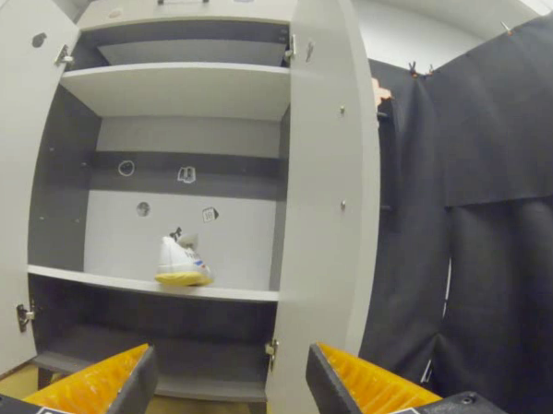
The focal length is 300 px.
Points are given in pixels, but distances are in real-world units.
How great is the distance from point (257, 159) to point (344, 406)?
2.290ft

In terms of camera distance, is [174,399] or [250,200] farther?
[250,200]

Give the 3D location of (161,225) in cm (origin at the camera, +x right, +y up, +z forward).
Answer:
(-28.4, -4.9, 69.0)

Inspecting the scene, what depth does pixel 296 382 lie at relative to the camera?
27.1cm

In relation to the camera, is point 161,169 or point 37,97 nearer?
point 37,97

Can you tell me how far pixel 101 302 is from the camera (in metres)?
0.598

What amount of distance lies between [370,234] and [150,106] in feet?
2.198

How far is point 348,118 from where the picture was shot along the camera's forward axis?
0.796 feet

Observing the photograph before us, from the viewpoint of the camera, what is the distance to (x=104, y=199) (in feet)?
2.221

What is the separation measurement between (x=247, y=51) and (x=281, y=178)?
0.384 meters

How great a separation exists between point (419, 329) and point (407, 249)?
38.8 centimetres

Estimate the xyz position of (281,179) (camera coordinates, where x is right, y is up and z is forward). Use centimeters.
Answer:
(1.2, 7.2, 67.2)

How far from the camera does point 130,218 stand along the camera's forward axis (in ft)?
2.236

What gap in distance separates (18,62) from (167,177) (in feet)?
1.604

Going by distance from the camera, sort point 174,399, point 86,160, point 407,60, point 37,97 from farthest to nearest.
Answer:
point 407,60 → point 86,160 → point 174,399 → point 37,97

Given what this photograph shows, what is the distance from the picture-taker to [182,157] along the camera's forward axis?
72.0cm

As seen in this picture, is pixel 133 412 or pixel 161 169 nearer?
pixel 133 412

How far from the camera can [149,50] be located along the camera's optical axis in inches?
24.28

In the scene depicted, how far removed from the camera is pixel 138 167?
0.701m

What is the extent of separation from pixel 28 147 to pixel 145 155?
34.2 cm

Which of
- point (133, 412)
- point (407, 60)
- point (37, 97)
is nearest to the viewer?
point (133, 412)

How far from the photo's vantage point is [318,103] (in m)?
0.331

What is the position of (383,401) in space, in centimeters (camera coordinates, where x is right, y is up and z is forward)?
(4.5, -8.0, 8.3)
